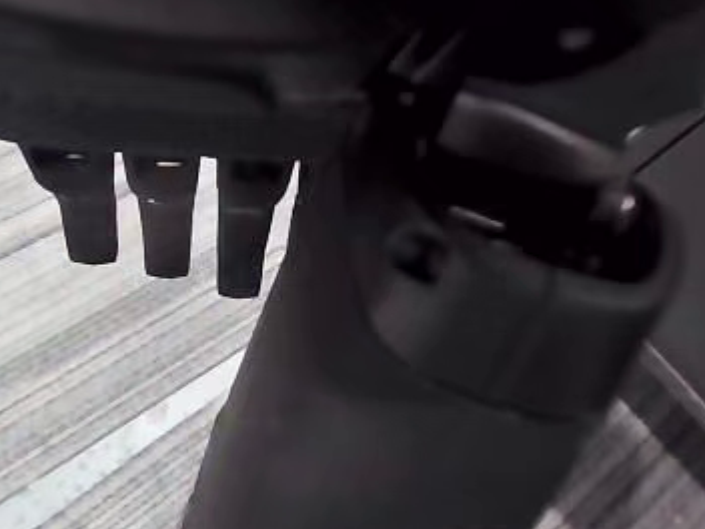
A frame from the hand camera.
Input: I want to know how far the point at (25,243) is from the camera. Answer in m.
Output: 0.586m.
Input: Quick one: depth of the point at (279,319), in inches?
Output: It's roughly 3.5in from the lens.
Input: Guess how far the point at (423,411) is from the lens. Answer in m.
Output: Estimated at 0.076m.
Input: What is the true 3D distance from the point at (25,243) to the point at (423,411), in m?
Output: Around 0.618m, point to point.
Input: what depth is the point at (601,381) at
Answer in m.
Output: 0.073m.
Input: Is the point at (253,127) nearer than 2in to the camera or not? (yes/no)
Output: no
